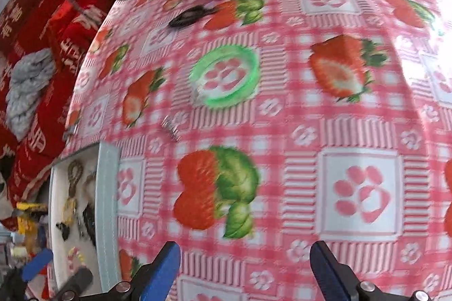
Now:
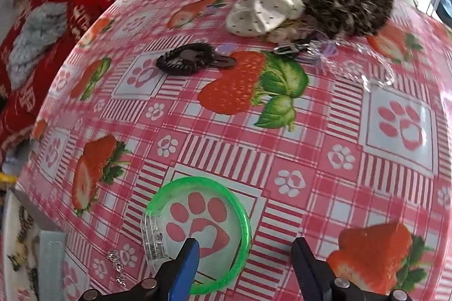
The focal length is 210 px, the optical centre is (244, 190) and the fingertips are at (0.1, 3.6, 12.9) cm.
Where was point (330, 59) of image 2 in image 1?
out of view
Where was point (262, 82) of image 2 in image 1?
[238, 10]
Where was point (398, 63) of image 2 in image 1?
out of view
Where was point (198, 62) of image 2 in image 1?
[196, 15]
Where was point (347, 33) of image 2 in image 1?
out of view
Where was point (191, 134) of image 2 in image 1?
[207, 42]
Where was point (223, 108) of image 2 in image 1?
[220, 27]
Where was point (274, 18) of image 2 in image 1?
out of view
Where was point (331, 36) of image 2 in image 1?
out of view
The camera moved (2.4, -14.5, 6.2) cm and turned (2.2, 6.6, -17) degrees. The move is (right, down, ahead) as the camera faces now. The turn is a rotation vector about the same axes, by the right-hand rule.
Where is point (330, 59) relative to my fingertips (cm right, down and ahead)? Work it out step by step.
Same point in image 1: out of view, so can't triangulate
Estimated depth ≈ 14.7 cm
Right of the camera ≈ 7.6 cm
Down from the camera ≈ -11.6 cm
Offset = (right, down, depth) - fingertips = (7.6, -11.6, 14.7) - (0.1, 3.6, 12.9) = (7.5, -15.2, 1.8) cm
If I closed now, would that point be between the fingertips? no
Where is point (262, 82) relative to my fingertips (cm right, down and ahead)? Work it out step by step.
Same point in image 1: (238, 10)
Lens distortion: too large to triangulate
Estimated depth ≈ 15.4 cm
Right of the camera ≈ 1.5 cm
Down from the camera ≈ -8.8 cm
Offset = (right, down, depth) - fingertips = (1.5, -8.8, 15.4) - (0.1, 3.6, 12.9) = (1.4, -12.4, 2.5) cm
If I closed now, would that point be between the fingertips? no
